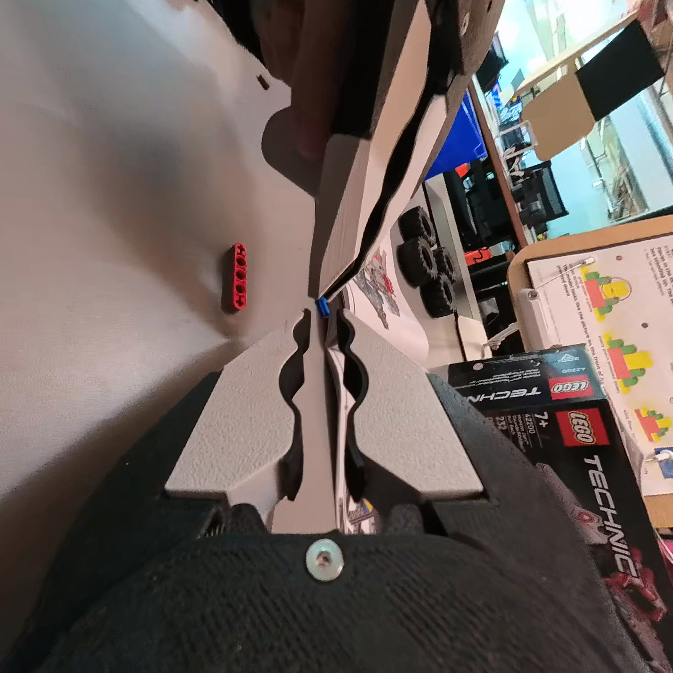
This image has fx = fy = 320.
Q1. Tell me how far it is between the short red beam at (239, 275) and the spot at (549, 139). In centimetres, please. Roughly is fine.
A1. 205 centimetres

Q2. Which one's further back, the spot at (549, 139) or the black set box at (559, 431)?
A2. The spot at (549, 139)

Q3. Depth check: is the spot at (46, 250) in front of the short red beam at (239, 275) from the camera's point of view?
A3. Yep

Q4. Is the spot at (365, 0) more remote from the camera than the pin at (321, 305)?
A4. Nope

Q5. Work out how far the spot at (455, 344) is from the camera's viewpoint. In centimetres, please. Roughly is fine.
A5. 46 centimetres

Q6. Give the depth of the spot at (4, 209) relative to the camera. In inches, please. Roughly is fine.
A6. 4 inches

